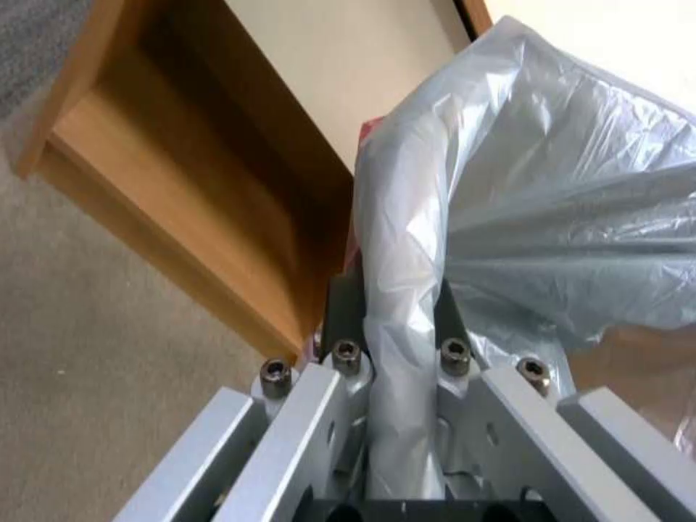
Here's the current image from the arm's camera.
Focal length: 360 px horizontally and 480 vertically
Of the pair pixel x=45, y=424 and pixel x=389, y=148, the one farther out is pixel x=45, y=424.
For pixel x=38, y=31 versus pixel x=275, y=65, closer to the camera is pixel x=275, y=65.
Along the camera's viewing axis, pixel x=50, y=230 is 37.4 cm out.
